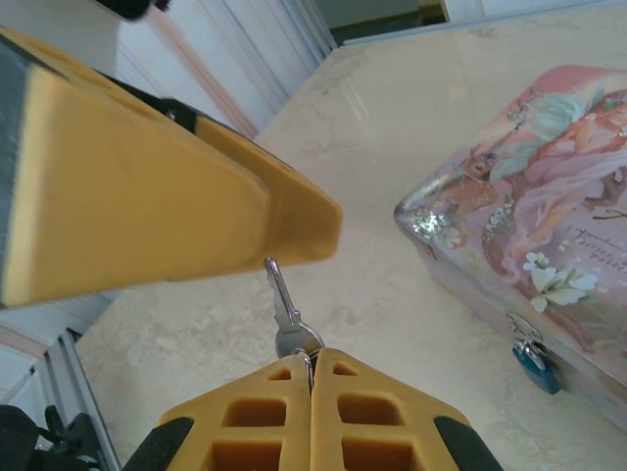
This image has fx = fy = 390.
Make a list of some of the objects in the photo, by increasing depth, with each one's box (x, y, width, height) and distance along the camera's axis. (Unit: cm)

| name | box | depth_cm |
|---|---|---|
| blue padlock | [512, 340, 49, 54] | 21.9 |
| pink floral box | [395, 66, 232, 364] | 22.9 |

